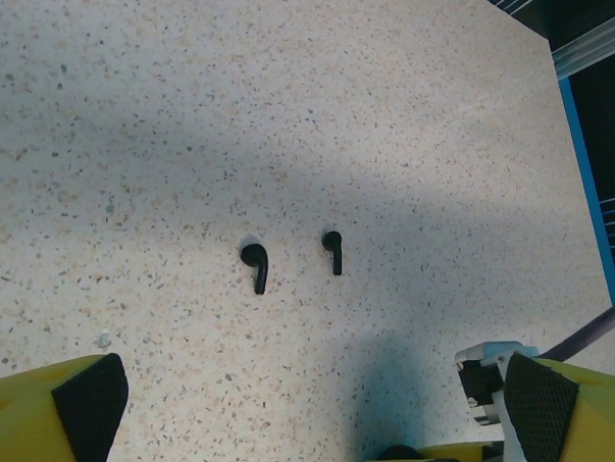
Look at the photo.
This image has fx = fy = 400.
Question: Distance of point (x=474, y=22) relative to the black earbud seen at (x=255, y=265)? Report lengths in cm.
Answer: about 46.9 cm

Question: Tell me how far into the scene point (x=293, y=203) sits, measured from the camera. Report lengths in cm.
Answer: about 28.9 cm

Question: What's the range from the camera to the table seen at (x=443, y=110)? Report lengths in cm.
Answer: about 42.6 cm

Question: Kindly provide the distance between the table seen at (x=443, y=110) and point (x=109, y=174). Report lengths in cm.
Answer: about 34.3 cm

